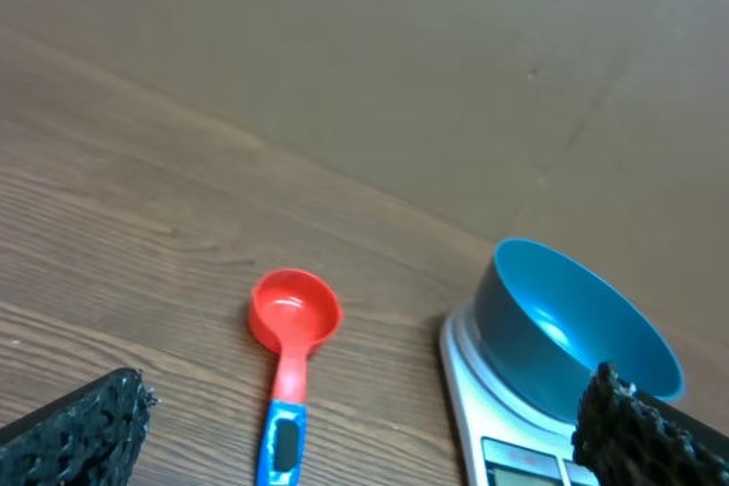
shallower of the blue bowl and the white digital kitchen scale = the white digital kitchen scale
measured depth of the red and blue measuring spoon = 33.3 cm
